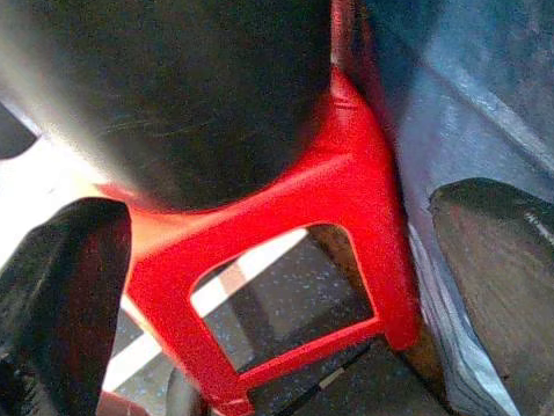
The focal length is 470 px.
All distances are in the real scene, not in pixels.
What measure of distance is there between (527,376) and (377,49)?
0.971 ft

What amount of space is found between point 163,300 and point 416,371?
402 millimetres

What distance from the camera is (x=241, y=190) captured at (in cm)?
36.2

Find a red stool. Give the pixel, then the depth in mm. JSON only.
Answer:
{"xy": [278, 269], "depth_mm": 768}

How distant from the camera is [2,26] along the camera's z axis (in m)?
0.220

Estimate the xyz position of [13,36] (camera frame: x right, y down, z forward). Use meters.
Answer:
(-0.130, -0.085, 0.226)

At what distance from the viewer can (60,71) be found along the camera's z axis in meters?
0.245

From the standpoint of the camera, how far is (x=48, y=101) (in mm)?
270

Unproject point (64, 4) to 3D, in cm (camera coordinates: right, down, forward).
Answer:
(-9.7, -9.3, 20.9)

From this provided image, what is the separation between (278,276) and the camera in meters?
0.762

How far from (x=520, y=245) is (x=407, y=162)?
31.2cm

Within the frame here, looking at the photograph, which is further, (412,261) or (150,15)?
(412,261)

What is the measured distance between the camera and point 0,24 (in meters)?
0.220

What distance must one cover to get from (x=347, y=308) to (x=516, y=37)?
1.765 ft

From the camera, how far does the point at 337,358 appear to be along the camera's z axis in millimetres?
666

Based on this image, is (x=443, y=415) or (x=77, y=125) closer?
(x=77, y=125)

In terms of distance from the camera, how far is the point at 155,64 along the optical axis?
24.9cm

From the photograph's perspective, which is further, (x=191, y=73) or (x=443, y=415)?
(x=443, y=415)
